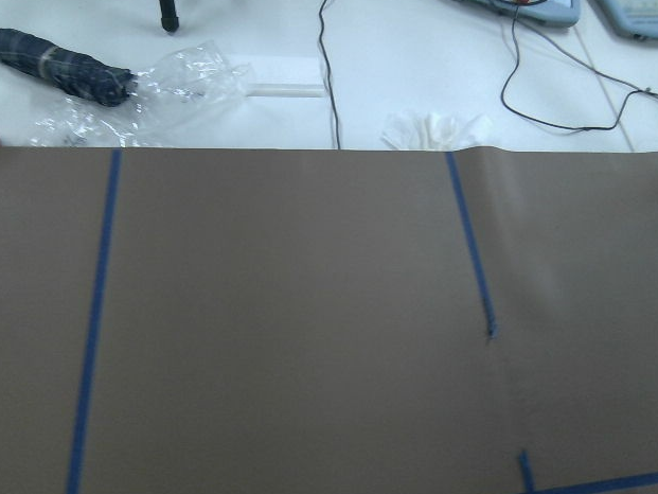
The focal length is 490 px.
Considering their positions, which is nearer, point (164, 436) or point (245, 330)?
point (164, 436)

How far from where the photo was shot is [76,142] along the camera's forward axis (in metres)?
0.61

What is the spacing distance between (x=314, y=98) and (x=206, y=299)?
0.42 meters

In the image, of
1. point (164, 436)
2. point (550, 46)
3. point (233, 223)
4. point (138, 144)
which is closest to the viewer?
point (164, 436)

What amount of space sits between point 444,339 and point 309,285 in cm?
16.0

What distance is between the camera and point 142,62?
27.75 inches

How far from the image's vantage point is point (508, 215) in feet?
2.12

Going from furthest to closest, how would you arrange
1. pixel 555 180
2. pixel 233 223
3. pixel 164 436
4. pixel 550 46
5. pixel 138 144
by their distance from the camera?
pixel 550 46, pixel 555 180, pixel 138 144, pixel 233 223, pixel 164 436

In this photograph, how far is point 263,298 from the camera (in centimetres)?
49.8

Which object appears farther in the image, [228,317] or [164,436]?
[228,317]

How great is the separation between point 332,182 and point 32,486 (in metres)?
0.41

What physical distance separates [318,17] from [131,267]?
59.9cm

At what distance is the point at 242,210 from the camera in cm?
53.5

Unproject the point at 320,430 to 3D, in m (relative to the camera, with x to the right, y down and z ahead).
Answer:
(-0.008, 0.171, 0.458)

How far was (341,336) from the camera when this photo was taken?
504 millimetres

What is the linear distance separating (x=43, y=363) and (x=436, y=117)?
0.68 m

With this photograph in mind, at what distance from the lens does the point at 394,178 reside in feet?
2.02

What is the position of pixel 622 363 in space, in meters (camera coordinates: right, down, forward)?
(0.356, 0.141, 0.593)

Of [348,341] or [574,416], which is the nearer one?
[348,341]

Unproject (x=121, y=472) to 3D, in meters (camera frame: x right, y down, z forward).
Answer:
(-0.168, 0.182, 0.398)

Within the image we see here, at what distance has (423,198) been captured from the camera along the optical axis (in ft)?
2.02

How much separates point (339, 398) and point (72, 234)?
0.981 feet

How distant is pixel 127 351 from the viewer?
439 mm
